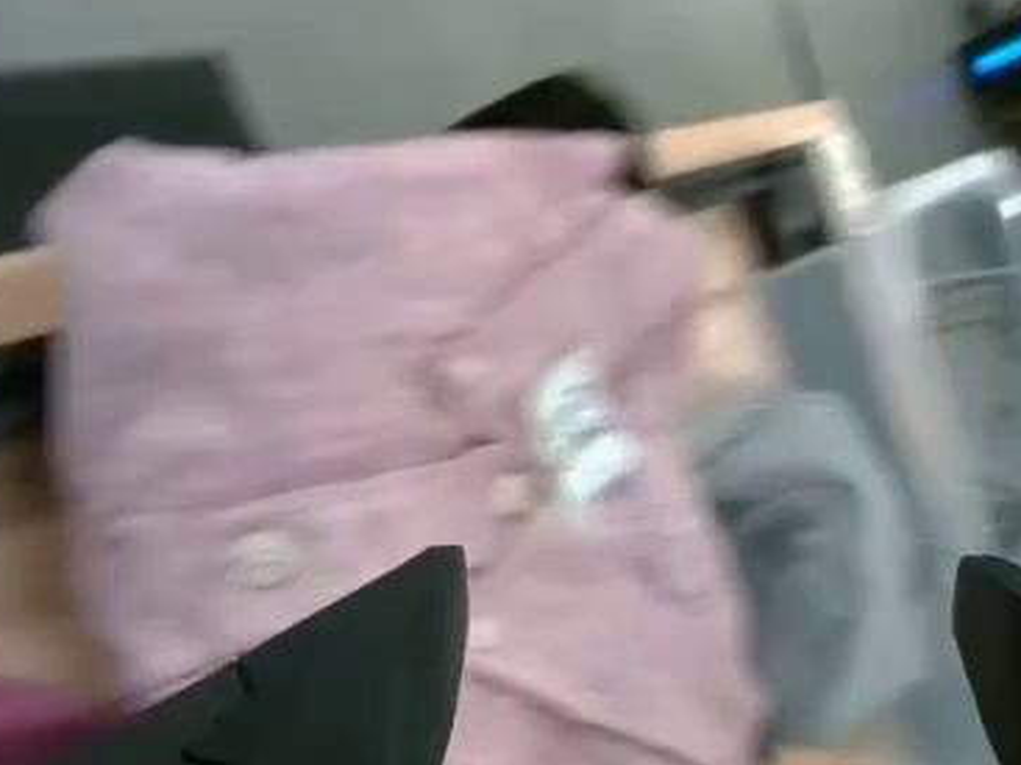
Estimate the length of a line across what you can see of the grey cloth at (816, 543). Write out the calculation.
Real size ≈ 14.5 cm
Endpoints: (774, 391), (866, 718)
Apparent size = sqrt((866 - 774)^2 + (718 - 391)^2) = 340 px
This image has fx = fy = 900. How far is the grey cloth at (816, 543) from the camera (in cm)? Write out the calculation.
Distance from the camera = focal length * real size / apparent size = 900 * 14.5 / 340 = 38.4 cm
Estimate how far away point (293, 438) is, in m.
0.212
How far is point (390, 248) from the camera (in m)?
0.238
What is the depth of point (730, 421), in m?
0.379
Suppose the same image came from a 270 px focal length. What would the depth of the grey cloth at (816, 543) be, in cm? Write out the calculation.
Distance from the camera = focal length * real size / apparent size = 270 * 14.5 / 340 = 11.5 cm
